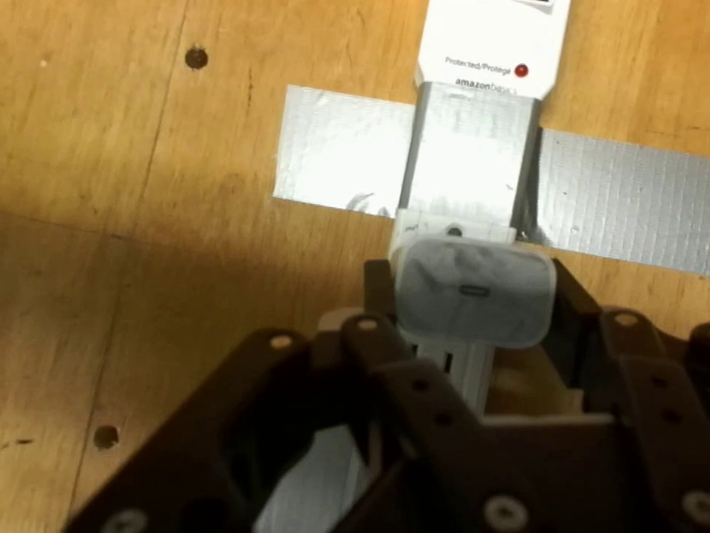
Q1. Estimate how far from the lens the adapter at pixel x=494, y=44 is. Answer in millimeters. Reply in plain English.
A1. From the lens, the adapter at pixel x=494, y=44 is about 196 millimeters away.

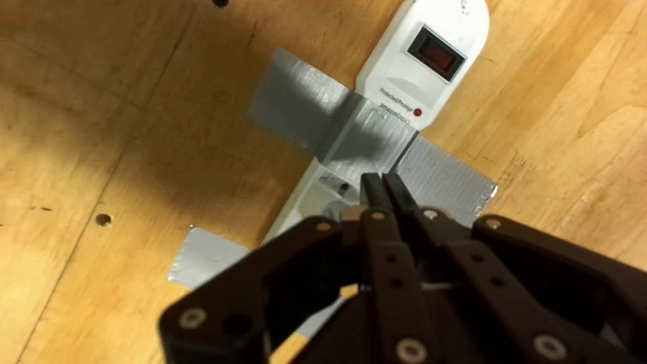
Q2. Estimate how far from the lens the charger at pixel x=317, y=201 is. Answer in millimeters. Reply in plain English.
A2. From the lens, the charger at pixel x=317, y=201 is about 237 millimeters away.

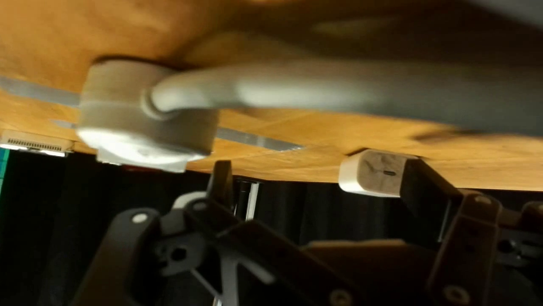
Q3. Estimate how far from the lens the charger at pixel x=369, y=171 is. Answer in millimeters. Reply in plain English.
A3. From the lens, the charger at pixel x=369, y=171 is about 200 millimeters away.

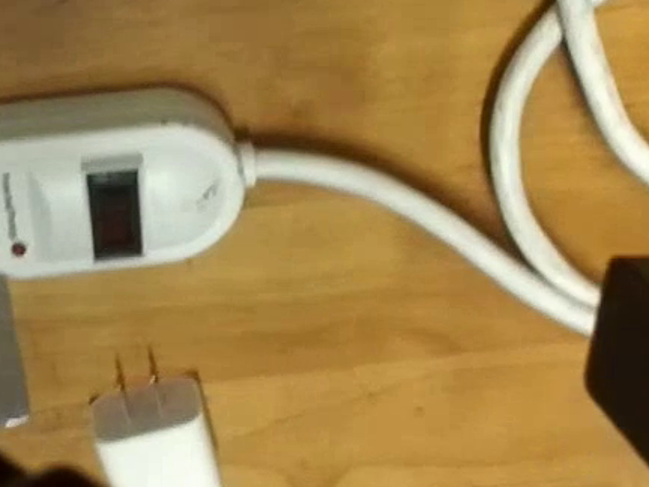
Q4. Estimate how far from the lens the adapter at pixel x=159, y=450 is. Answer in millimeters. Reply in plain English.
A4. From the lens, the adapter at pixel x=159, y=450 is about 400 millimeters away.

